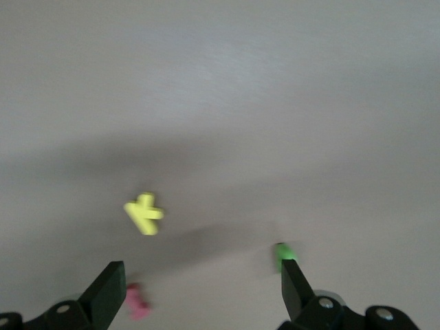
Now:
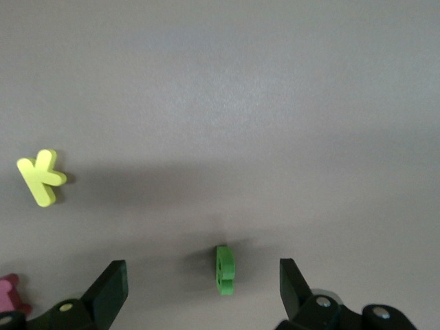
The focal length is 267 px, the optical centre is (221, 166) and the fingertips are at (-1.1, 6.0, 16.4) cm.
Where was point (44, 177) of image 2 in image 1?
[144, 213]
